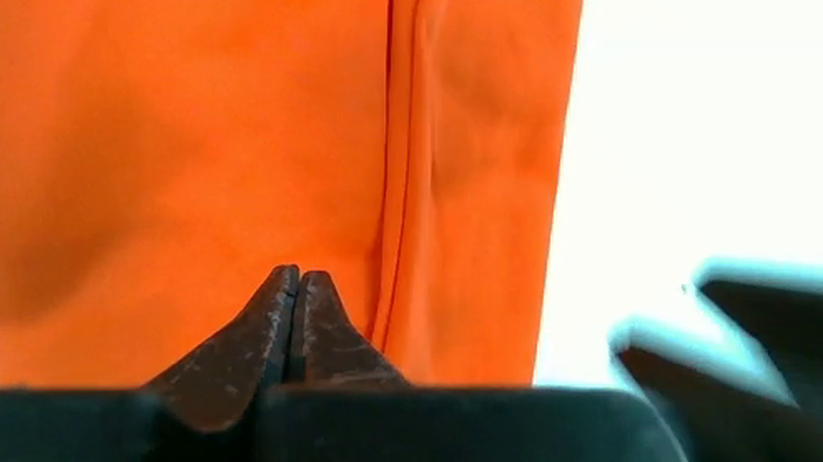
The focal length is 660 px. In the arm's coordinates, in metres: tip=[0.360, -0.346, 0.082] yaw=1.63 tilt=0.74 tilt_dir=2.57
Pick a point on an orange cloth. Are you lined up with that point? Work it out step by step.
Orange cloth: at (202, 47)
Going straight down, the gripper lands at: (215, 213)
Offset right in the image ~ -0.002 m
Offset up in the image ~ 0.049 m
Image right, in the arm's axes = (cos(yaw), sin(yaw)) = (cos(1.63), sin(1.63)) = (-0.059, 0.998)
Image up, in the arm's axes = (-sin(yaw), cos(yaw)) = (-0.998, -0.059)
Move = offset right * image right + offset up * image up = -0.002 * (-0.059, 0.998) + 0.049 * (-0.998, -0.059) = (-0.049, -0.005) m
Target = tip + move = (0.360, -0.346) + (-0.049, -0.005) = (0.311, -0.351) m
Length of the move = sqrt((-0.049)**2 + (-0.005)**2) = 0.049 m
Lined up (within 0.02 m)? 0.049 >= 0.02, so no
